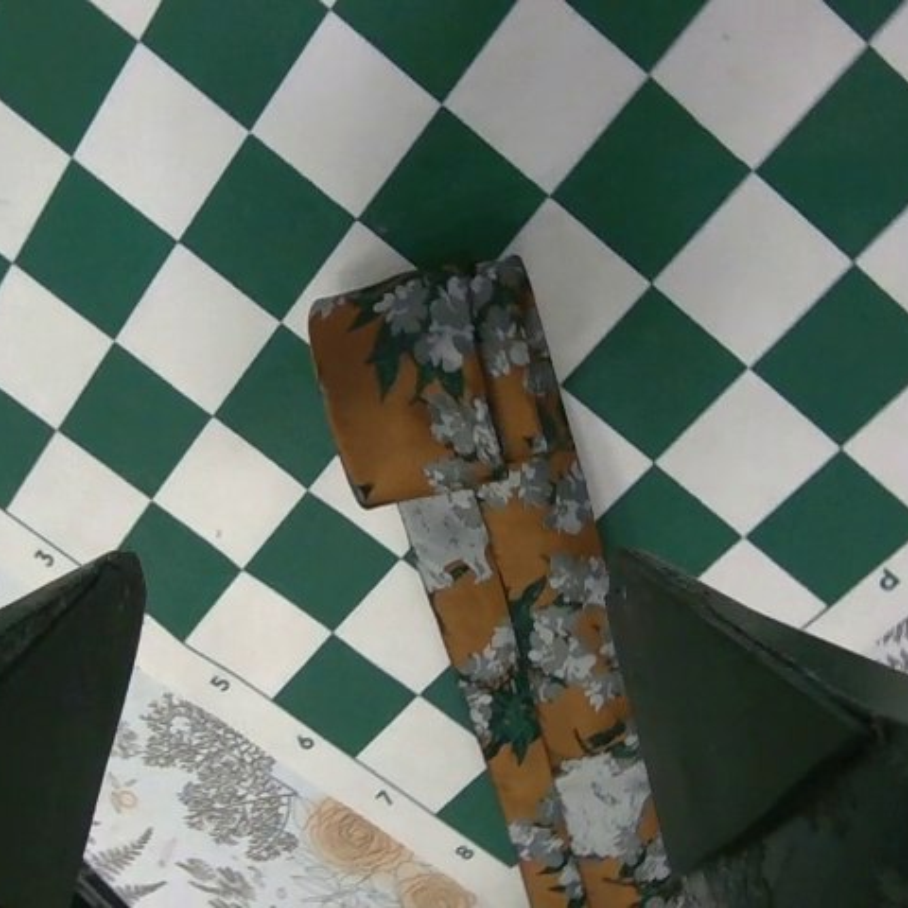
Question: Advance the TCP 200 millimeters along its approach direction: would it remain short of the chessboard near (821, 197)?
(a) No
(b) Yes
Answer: a

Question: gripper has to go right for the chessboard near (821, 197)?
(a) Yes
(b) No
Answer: a

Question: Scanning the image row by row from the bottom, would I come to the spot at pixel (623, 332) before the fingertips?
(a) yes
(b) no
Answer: b

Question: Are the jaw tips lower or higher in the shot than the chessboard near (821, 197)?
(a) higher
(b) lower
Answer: b

